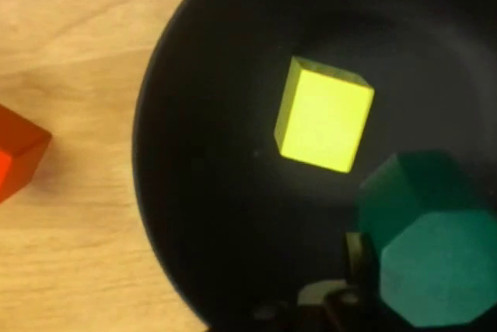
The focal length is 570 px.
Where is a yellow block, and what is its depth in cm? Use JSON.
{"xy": [326, 101], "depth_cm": 21.2}
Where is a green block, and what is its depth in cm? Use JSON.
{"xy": [447, 249], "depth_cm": 14.4}
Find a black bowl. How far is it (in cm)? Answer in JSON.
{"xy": [461, 9], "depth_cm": 21.7}
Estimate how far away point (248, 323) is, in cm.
11.5
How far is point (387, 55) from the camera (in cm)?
23.3
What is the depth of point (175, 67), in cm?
18.3
